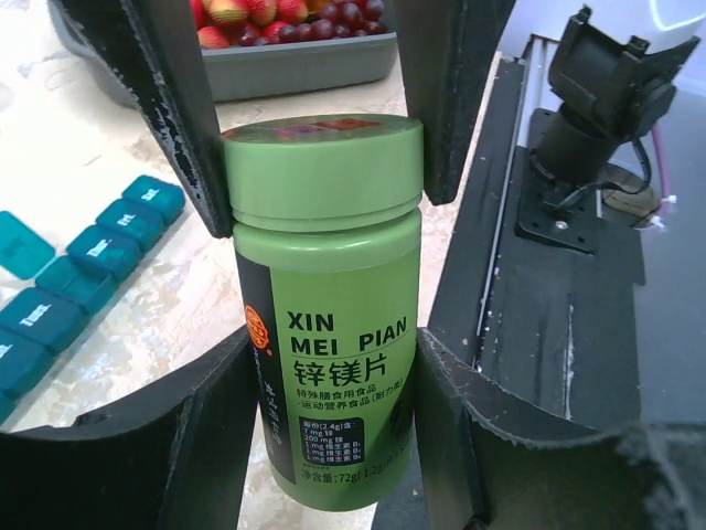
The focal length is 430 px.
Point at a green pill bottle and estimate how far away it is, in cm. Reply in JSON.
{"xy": [324, 188], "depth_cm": 8.7}
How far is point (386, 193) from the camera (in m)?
0.09
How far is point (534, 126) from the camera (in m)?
0.47
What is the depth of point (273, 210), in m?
0.09
